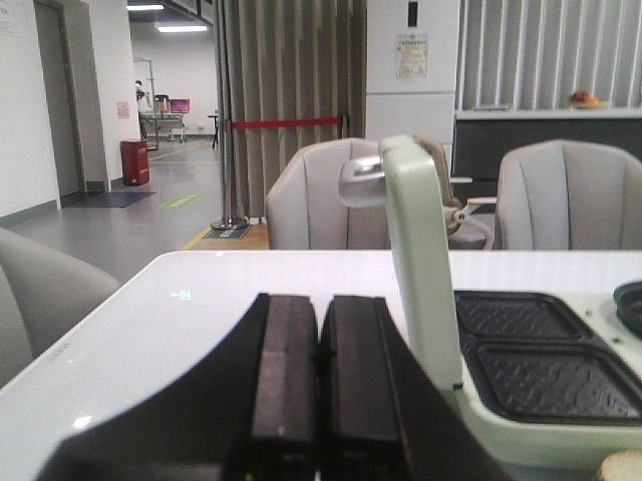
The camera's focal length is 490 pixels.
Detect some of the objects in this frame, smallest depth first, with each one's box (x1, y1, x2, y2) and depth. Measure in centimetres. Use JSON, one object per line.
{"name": "beige upholstered chair", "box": [0, 228, 119, 387], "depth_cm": 69.9}
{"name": "beige upholstered chair", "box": [496, 140, 642, 250], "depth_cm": 138.5}
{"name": "beige upholstered chair", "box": [266, 138, 390, 250], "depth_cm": 150.6}

